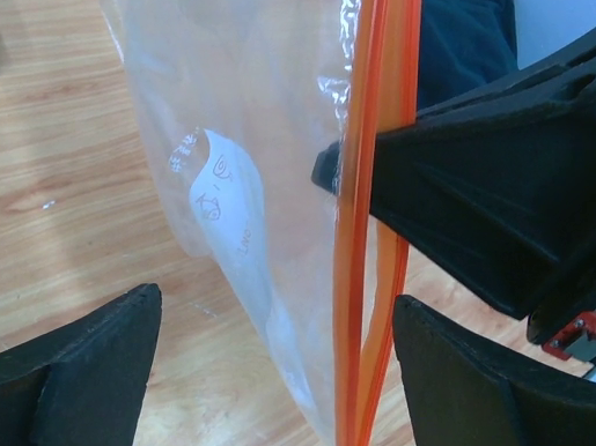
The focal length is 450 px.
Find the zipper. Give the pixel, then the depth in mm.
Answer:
(351, 255), 139 mm

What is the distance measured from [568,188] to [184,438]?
29.4cm

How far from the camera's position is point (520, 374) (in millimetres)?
83

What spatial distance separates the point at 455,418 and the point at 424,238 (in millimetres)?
62

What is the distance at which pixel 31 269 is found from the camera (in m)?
0.305

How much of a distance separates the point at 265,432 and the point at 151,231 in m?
0.180

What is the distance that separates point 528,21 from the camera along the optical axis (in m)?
0.593

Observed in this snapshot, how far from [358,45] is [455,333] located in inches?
3.11

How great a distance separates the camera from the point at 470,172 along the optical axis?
0.426 ft

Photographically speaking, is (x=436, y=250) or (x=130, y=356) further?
(x=436, y=250)

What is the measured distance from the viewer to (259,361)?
35.5 cm

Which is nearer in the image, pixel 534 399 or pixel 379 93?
pixel 534 399

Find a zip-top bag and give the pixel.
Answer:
(248,103)

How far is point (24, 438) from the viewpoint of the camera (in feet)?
0.225

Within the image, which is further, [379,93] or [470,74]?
[470,74]

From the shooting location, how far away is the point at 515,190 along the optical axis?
0.126m

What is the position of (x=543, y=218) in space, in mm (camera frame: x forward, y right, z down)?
(126, 67, -1)

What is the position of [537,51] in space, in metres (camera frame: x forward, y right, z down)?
(0.594, 0.303, -0.218)

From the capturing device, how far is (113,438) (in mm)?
107
